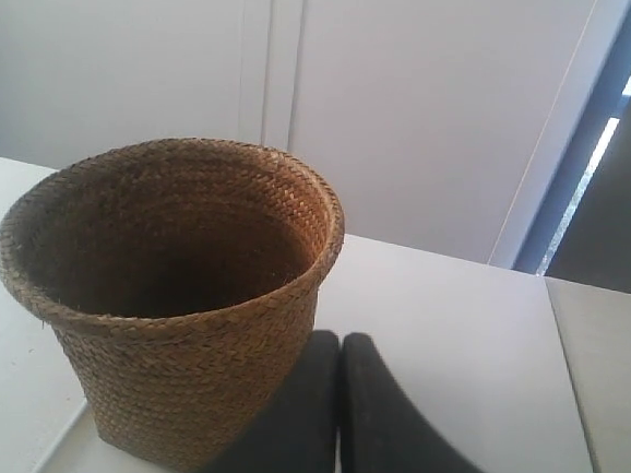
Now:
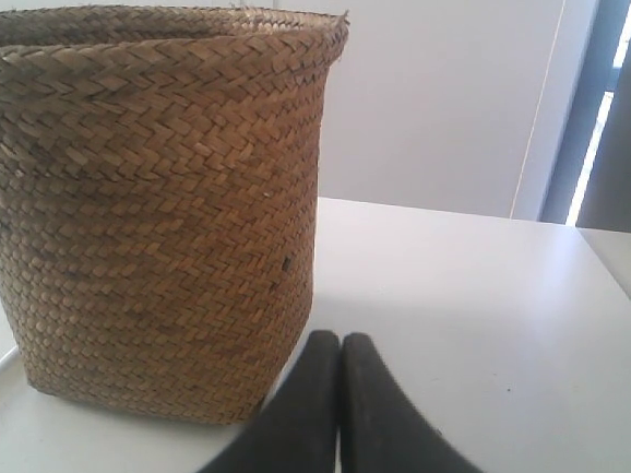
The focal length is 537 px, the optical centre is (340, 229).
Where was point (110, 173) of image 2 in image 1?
[170, 367]
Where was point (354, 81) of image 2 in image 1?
[372, 91]
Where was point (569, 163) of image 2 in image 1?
[565, 181]
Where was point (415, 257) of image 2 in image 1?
[399, 308]
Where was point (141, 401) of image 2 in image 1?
[179, 466]
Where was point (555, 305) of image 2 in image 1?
[503, 370]
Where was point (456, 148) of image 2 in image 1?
[462, 158]
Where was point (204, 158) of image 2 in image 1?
[233, 356]
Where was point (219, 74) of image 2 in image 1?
[246, 324]
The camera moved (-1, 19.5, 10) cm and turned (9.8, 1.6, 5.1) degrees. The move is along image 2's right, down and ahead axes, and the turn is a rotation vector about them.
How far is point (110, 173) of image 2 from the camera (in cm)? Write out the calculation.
In image 1: (170, 367)
Lens distortion: small
Without the rotation = (170, 367) rotated by (-9.8, -1.6, -5.1) degrees = (160, 489)
Shift in y = 489 − 173 = 316 px
Pixels from centre = 489 − 229 = 260 px
Depth = (focal length × move down − pixels from centre × move ahead) ÷ shift = (537 × 19.5 − 260 × 10) ÷ 316 = (10471.5 − 2600) ÷ 316 = 7871.5 ÷ 316 = 24.9 cm
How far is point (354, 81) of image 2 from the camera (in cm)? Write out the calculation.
In image 1: (372, 91)
Lens distortion: small
Without the rotation = (372, 91) rotated by (-9.8, -1.6, -5.1) degrees = (348, 184)
Shift in y = 184 − 81 = 103 px
Pixels from centre = 184 − 229 = -45 px
Depth = (focal length × move down − pixels from centre × move ahead) ÷ shift = (537 × 19.5 − (-45) × 10) ÷ 103 = (10471.5 − (-450)) ÷ 103 = 10921.5 ÷ 103 = 106.0 cm
